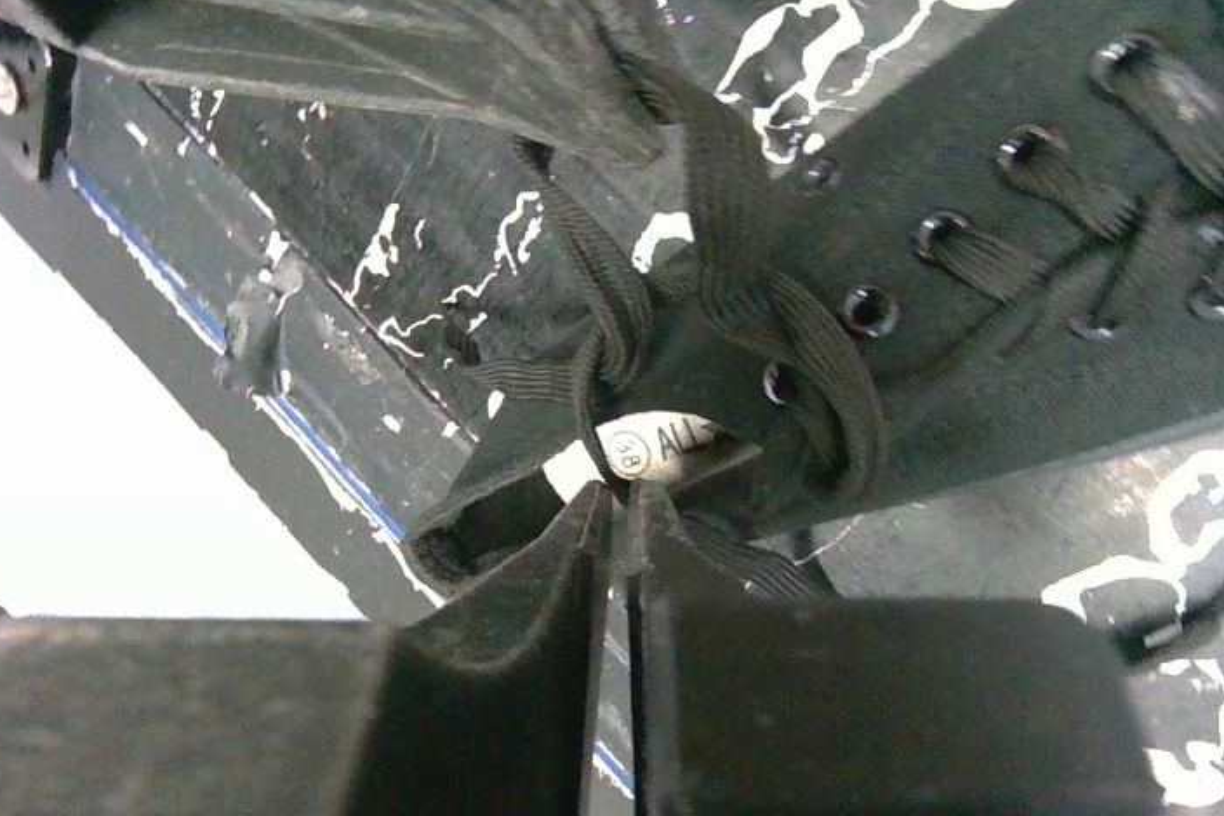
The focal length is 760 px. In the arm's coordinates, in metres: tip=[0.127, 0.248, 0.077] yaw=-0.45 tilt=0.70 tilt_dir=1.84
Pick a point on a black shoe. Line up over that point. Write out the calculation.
Black shoe: pixel (1063, 275)
Spot straight below the gripper: (741, 395)
Offset right in the picture ≈ 0.071 m
Offset up in the picture ≈ 0.049 m
Picture right, in the arm's axes = (cos(yaw), sin(yaw)) = (cos(-0.45), sin(-0.45)) = (0.900, -0.435)
Picture up, in the arm's axes = (-sin(yaw), cos(yaw)) = (0.435, 0.900)
Move = offset right × picture right + offset up × picture up = 0.071 × (0.900, -0.435) + 0.049 × (0.435, 0.900) = (0.085, 0.013) m
New position = tip + move = (0.127, 0.248) + (0.085, 0.013) = (0.212, 0.261) m
Length of the move = √(0.085² + 0.013²) = 0.086 m
Already lined up (within 0.02 m)? 0.086 ≥ 0.02, so no
